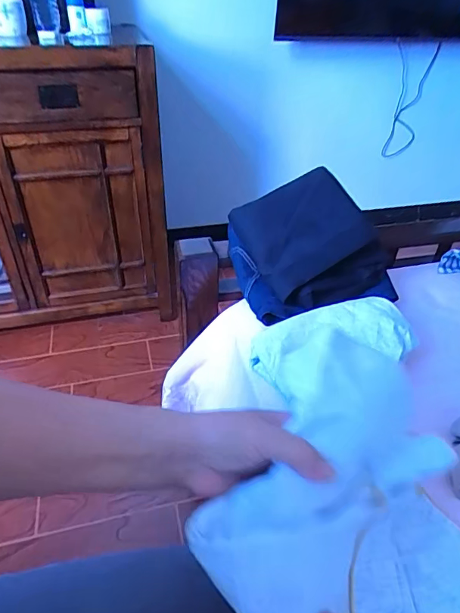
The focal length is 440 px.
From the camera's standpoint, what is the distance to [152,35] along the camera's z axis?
161.8 cm

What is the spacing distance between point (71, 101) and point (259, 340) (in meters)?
0.920

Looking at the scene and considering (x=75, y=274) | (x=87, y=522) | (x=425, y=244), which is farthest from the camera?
(x=75, y=274)

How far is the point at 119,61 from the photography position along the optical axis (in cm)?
110.2

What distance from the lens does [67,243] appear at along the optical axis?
137.2cm

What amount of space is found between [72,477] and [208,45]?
1454mm

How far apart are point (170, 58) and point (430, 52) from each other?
944 mm

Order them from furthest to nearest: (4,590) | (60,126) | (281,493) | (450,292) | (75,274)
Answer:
(75,274) > (60,126) > (450,292) > (4,590) > (281,493)

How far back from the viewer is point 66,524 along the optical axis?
3.280 feet

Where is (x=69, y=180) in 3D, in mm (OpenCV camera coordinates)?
(-459, -359, 1255)

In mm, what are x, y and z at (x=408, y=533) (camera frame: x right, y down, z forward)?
(165, 209, 406)

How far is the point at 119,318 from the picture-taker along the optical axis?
5.218 feet

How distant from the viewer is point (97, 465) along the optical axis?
1.032 ft

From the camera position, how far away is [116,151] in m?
1.262

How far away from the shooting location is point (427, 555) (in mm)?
395

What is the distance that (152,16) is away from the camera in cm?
146.5

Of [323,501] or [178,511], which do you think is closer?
[323,501]

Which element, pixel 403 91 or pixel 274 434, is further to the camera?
pixel 403 91

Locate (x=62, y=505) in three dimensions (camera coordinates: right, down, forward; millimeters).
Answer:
(-391, 464, 1027)

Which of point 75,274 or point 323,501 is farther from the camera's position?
point 75,274

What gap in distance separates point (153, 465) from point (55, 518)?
0.855m

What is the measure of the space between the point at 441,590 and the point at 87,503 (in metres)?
0.870

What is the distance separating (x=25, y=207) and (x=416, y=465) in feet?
4.122
